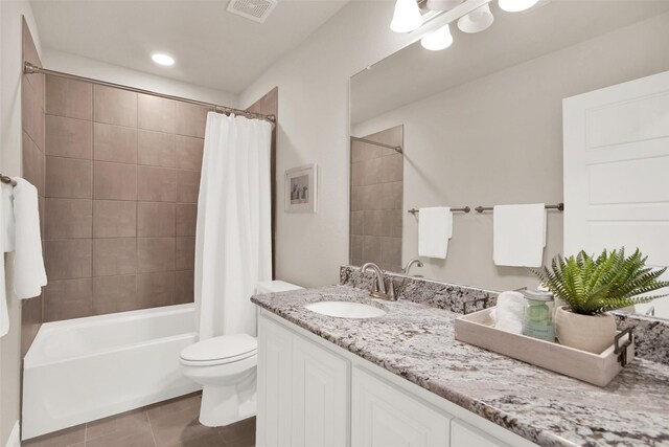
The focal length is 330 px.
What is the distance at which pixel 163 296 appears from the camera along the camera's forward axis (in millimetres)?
3004

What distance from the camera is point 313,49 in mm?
2250

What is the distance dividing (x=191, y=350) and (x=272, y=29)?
83.2 inches

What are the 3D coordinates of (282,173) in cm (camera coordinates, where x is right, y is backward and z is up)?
(-41, -262, 40)

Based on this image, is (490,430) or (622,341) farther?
(622,341)

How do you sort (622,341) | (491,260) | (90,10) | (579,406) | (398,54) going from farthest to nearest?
(90,10)
(398,54)
(491,260)
(622,341)
(579,406)

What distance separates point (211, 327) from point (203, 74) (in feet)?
7.11

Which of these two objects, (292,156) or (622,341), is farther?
(292,156)

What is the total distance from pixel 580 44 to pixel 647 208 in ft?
1.74

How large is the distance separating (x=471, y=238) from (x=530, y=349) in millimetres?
565

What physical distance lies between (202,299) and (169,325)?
2.97 ft

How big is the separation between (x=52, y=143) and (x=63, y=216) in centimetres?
55

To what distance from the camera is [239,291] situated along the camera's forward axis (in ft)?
7.57

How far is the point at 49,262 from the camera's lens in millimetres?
2512

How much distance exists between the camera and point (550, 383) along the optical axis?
0.73m

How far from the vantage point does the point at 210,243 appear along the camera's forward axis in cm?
228

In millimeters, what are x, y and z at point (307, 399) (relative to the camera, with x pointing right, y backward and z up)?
(-96, -1188, -630)

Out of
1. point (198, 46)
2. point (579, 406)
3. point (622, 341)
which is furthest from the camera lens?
point (198, 46)

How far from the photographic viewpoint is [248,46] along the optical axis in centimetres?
246

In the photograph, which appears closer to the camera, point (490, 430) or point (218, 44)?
point (490, 430)

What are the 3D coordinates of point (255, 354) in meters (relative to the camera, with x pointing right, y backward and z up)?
(-0.47, -1.99, -0.78)

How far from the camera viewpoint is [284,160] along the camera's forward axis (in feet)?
8.50

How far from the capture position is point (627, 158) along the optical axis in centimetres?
90
